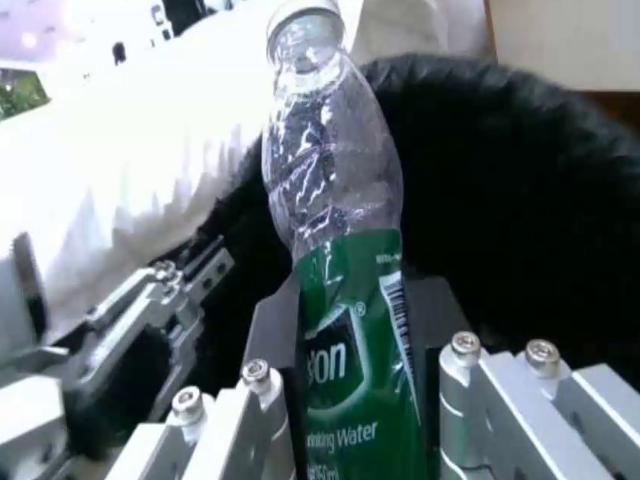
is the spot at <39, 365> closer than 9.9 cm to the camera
No.

